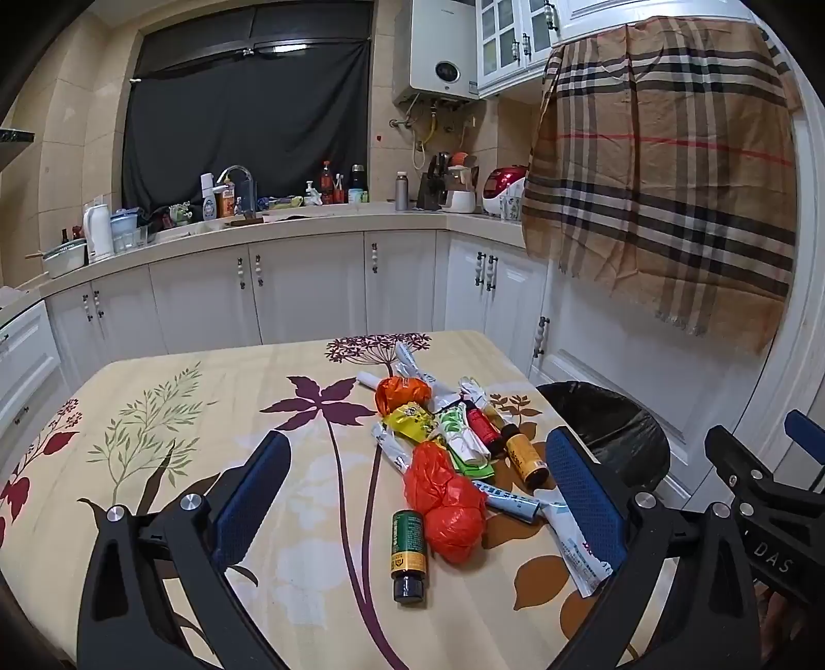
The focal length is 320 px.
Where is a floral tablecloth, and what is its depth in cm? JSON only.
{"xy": [155, 412], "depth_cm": 30.9}
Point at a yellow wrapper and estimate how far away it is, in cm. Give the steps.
Position in the image: (412, 420)
Endpoints: (401, 434), (422, 406)
Size in the image = √((422 − 401)² + (434 − 406)²) = 35 px
Real size ≈ 3.5 cm
Depth = focal length × real size ÷ size in the image = 320 × 3.5 ÷ 35 = 32.0 cm
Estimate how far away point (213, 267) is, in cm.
96.3
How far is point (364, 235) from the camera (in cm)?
113.1
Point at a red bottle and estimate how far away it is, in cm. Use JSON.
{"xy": [481, 425], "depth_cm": 30.0}
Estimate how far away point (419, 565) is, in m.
0.173
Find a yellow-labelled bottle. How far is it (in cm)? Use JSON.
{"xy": [523, 455], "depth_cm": 26.2}
